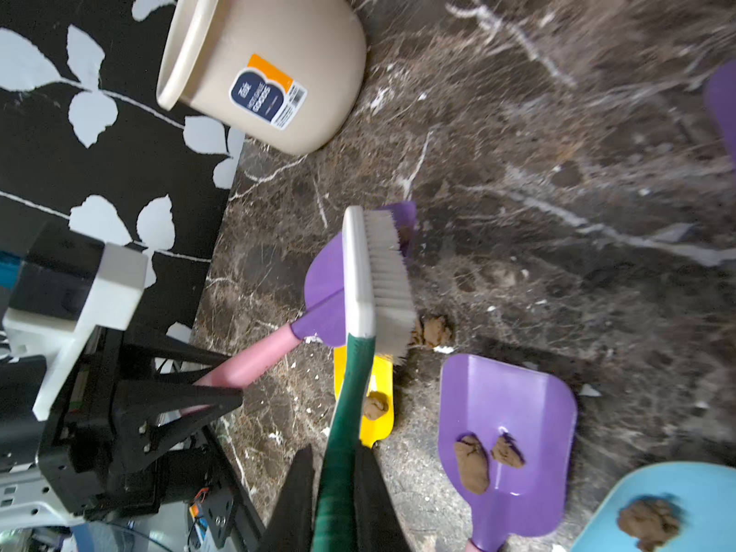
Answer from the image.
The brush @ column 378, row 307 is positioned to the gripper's right.
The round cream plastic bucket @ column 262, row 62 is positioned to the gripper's left.
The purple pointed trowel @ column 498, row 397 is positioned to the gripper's right.
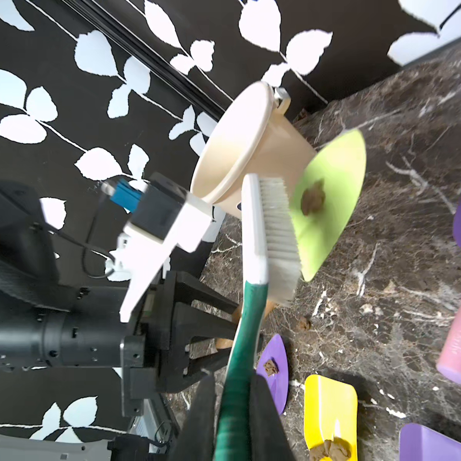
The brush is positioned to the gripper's right.
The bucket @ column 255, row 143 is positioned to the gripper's right.
